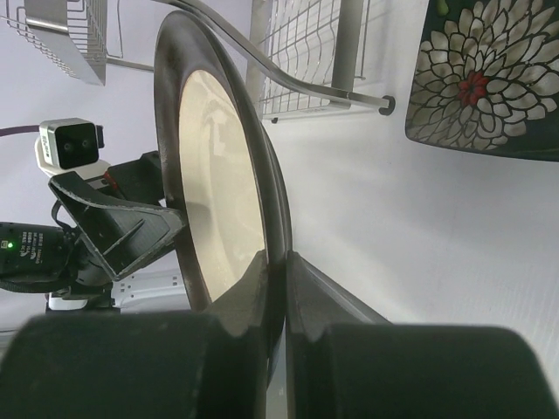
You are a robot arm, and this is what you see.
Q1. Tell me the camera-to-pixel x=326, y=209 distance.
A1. 552 millimeters

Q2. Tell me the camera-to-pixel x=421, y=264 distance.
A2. 362 millimeters

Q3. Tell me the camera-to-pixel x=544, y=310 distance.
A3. 250 millimeters

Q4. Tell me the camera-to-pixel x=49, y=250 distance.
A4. 335 millimeters

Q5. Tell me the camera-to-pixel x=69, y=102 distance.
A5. 738 millimeters

